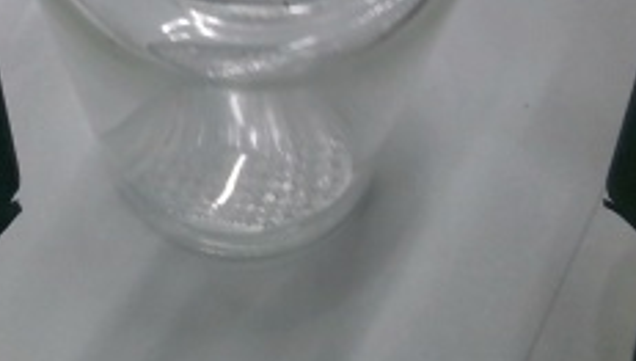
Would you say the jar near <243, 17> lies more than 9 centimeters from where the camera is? yes
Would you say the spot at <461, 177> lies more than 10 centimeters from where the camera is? yes
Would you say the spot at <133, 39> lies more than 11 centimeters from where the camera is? yes
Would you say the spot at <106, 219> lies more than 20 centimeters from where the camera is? no
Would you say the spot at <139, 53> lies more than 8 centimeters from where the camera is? yes
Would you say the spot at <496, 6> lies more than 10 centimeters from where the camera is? yes
